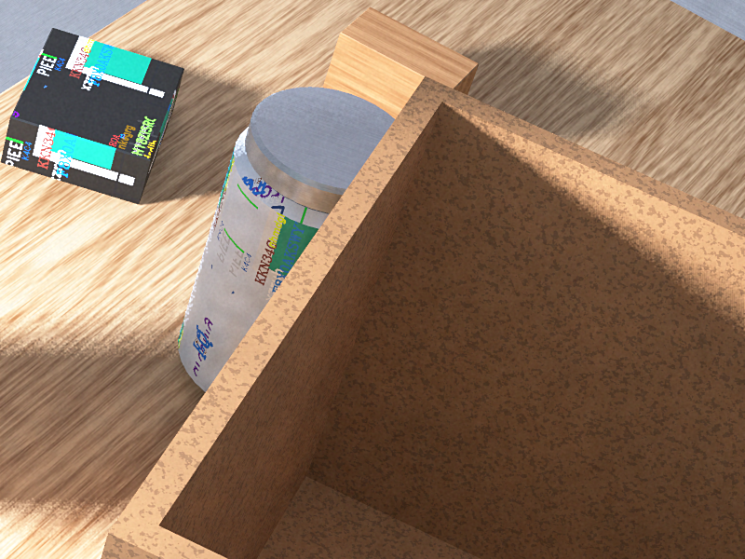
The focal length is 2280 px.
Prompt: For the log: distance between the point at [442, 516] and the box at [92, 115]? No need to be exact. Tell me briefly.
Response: About 289 mm.

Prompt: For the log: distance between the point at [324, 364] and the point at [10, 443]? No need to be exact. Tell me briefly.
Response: About 173 mm.

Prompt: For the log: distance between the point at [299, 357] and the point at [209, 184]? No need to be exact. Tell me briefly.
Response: About 370 mm.

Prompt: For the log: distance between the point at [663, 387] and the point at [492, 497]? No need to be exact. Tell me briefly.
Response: About 107 mm.

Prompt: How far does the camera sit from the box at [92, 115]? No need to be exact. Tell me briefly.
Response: Depth: 1158 mm.

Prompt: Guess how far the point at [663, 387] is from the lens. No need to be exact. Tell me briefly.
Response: Roughly 946 mm.

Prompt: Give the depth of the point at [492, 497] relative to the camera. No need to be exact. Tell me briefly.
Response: The depth is 1010 mm.

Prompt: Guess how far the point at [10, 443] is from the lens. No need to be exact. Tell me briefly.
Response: Estimated at 1011 mm.

